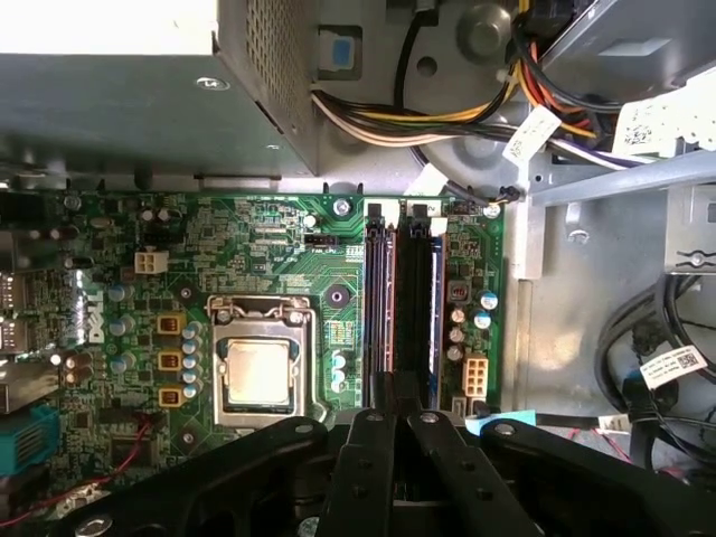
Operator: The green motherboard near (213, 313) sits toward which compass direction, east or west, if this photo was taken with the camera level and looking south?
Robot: east
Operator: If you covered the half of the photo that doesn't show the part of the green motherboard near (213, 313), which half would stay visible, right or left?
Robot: left
